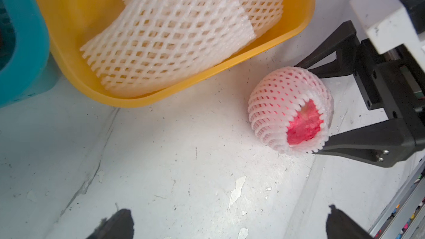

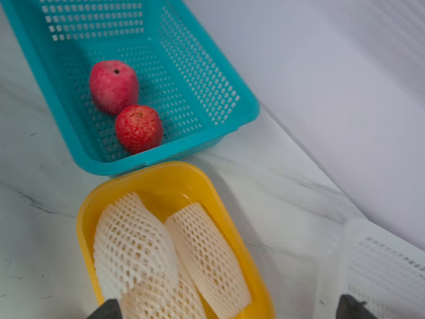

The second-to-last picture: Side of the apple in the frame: right.
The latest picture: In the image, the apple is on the left.
